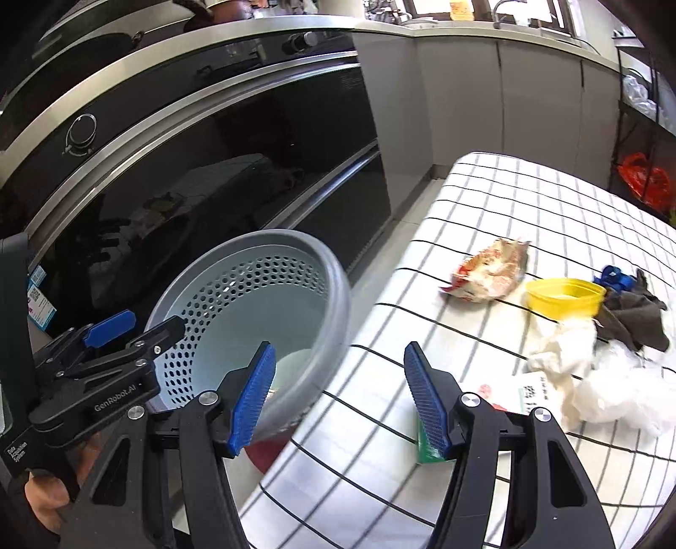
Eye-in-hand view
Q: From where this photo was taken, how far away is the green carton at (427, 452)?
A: 0.123 meters
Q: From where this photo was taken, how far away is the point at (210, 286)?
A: 0.353 meters
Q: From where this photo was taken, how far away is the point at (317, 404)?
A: 0.186 meters
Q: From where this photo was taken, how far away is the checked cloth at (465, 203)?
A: 0.308 meters
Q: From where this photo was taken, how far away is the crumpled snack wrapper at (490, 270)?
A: 0.215 meters
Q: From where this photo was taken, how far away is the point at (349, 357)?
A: 0.207 meters
